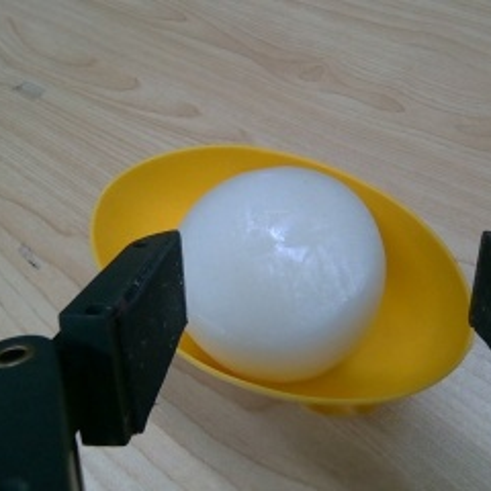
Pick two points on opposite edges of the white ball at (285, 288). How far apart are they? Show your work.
Actual span ≈ 6.5 cm
Edge pixels: (276, 168), (293, 380)
Span in the image = √((293 − 276)² + (380 − 168)²) = 213 px
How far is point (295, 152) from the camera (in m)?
0.229
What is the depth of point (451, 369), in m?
0.095
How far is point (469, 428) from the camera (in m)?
0.157
